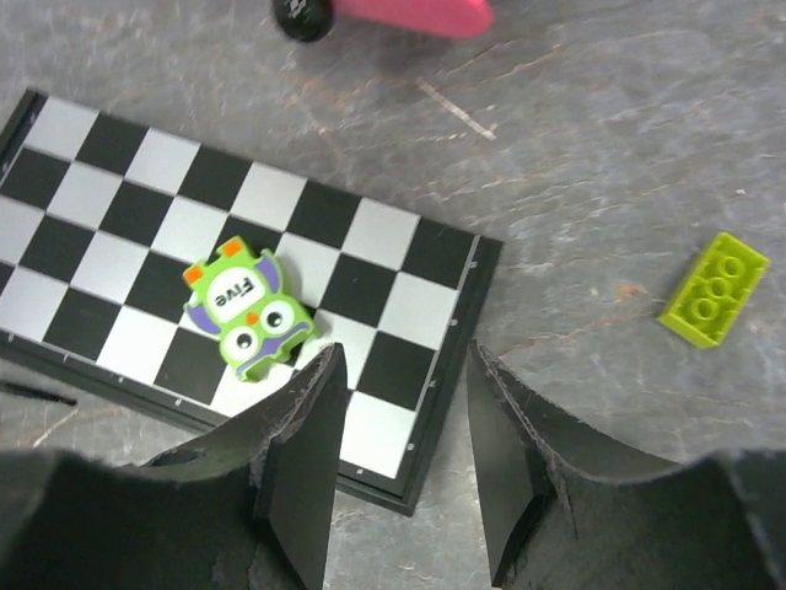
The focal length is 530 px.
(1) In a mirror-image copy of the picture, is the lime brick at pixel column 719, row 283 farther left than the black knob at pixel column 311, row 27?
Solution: yes
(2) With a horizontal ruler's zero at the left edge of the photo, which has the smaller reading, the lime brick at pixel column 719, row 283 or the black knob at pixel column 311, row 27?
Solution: the black knob
